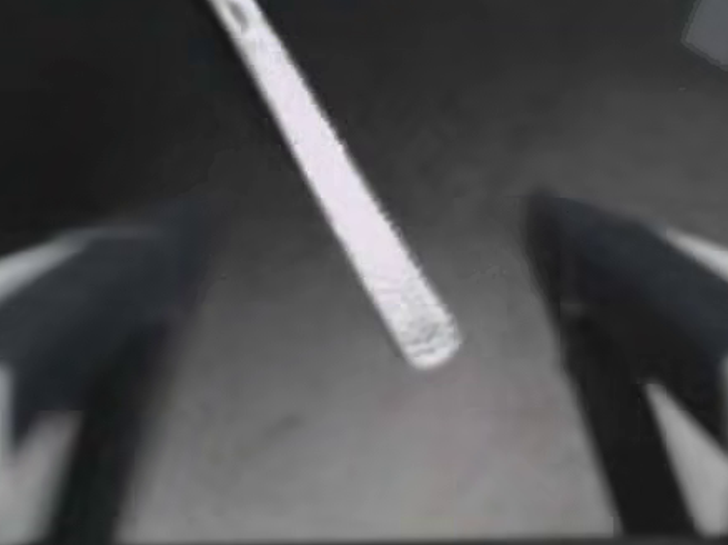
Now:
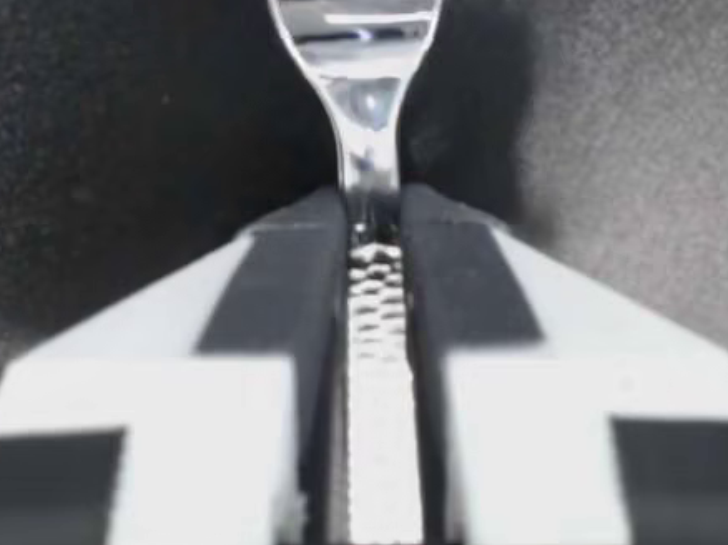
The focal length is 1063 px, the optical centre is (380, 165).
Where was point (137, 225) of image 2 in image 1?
[108, 24]
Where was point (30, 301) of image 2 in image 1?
[42, 74]
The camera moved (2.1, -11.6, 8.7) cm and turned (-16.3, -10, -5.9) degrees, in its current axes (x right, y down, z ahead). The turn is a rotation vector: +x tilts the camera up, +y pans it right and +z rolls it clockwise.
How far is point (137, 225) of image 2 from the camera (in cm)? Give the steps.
Same point in image 1: (108, 24)
Lens distortion: small
With the camera's turn undone = (108, 24) rotated by (16.3, 10, 5.9) degrees = (318, -316)
Disparity in y = -316 - 225 = -541 px
Pixels from centre = -316 - 165 = -481 px
Depth = (focal length * move down - pixels from centre * move ahead) / disparity = (1063 * (-11.6) - (-481) * 8.7) / (-541) = (-12330.8 - (-4184.7)) / (-541) = -8146.1 / (-541) = 15.1 cm
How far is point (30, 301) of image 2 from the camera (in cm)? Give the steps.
Same point in image 1: (42, 74)
Lens distortion: small
With the camera's turn undone = (42, 74) rotated by (16.3, 10, 5.9) degrees = (249, -264)
Disparity in y = -264 - 301 = -565 px
Pixels from centre = -264 - 165 = -429 px
Depth = (focal length * move down - pixels from centre * move ahead) / disparity = (1063 * (-11.6) - (-429) * 8.7) / (-565) = (-12330.8 - (-3732.3)) / (-565) = -8598.5 / (-565) = 15.2 cm
